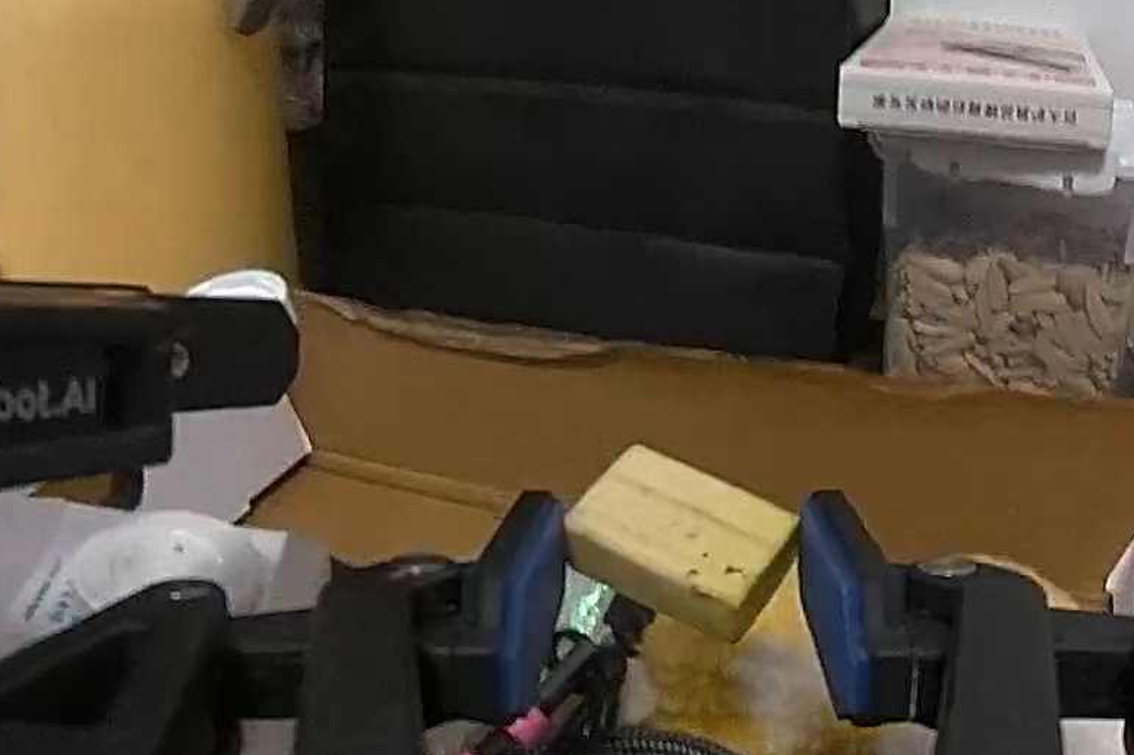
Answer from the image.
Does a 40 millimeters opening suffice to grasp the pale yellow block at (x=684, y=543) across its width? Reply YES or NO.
YES
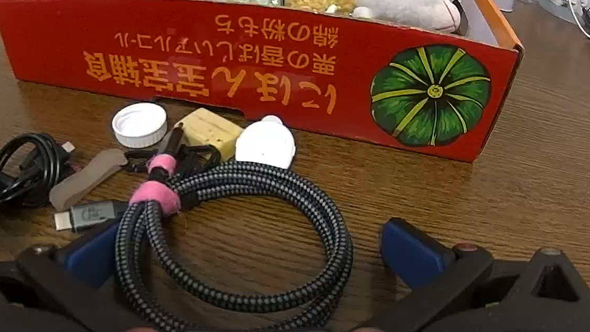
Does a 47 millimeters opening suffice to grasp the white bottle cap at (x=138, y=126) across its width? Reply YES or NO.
YES
